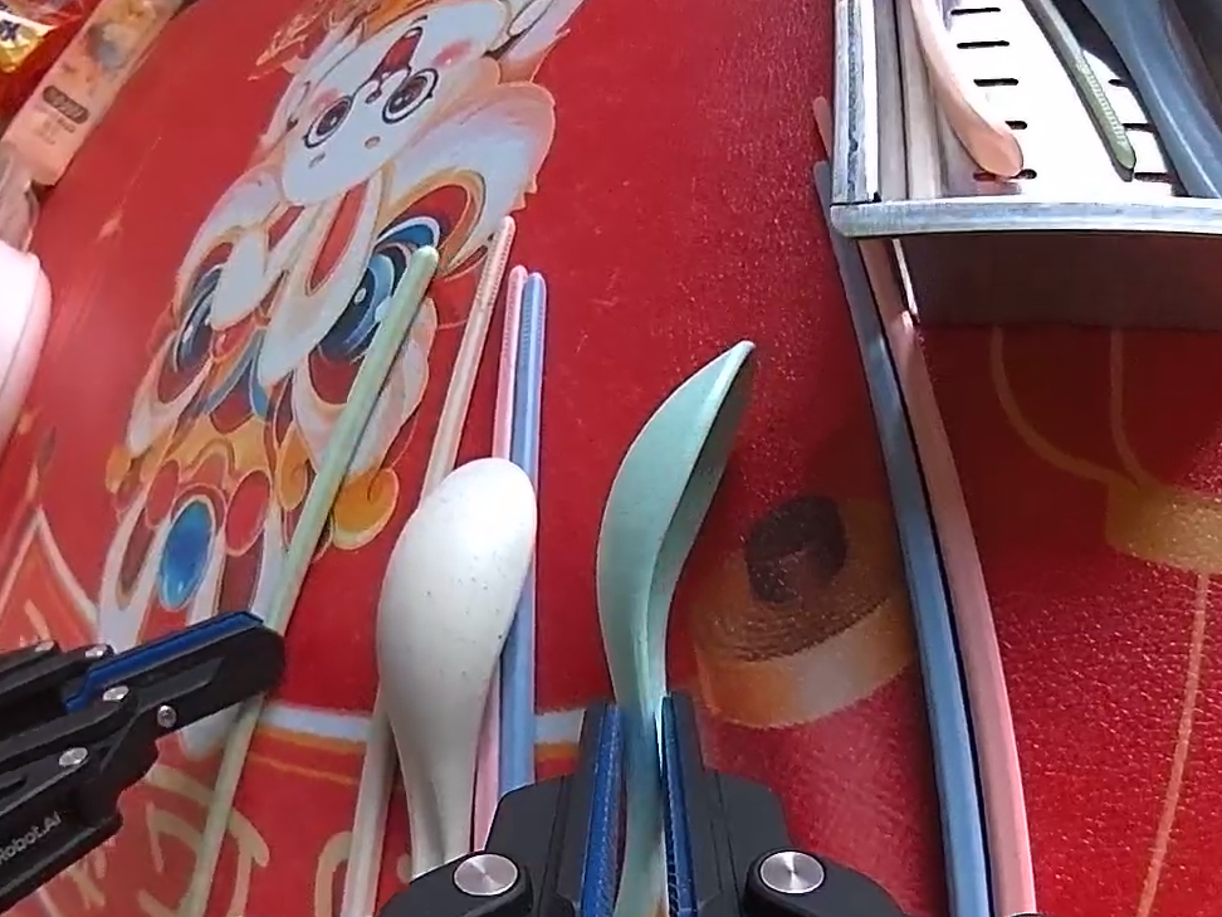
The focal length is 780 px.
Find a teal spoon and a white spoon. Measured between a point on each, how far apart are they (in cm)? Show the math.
Teal spoon: pixel (673, 468), depth ≈ 13.3 cm
White spoon: pixel (456, 570), depth ≈ 15.3 cm
Difference across the image ≈ 4.6 cm
Depth difference = 15.3 - 13.3 = 2.0 cm
Straight-line distance = √(difference across the image² + depth difference²) = √(4.6² + 2.0²) = 5.0 cm
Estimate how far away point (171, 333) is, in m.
0.291
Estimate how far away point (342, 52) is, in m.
0.309
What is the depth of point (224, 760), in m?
0.199
